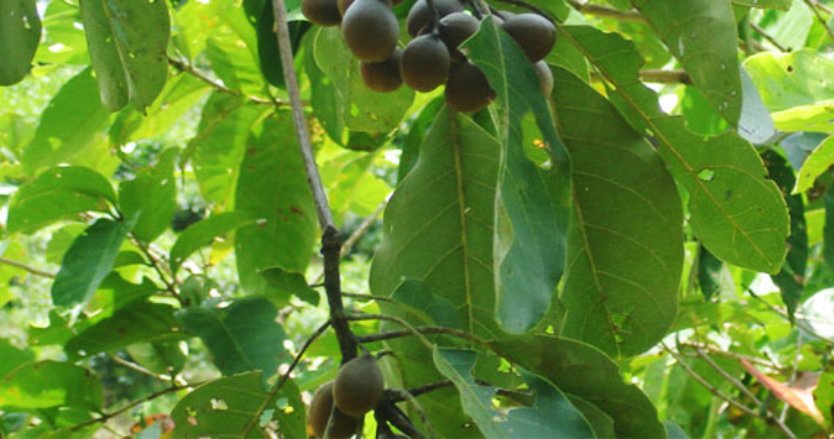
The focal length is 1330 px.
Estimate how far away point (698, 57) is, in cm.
56.3
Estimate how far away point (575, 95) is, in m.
0.627
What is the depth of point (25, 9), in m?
0.630
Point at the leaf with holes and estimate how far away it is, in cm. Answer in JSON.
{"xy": [624, 239], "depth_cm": 62.8}
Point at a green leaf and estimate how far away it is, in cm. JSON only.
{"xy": [523, 186], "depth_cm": 50.2}
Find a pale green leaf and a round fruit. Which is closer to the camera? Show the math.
Pale green leaf: at (59, 198), depth: about 87.1 cm
Round fruit: at (359, 385), depth: about 50.8 cm
Depths: 50.8 < 87.1
Closer: round fruit
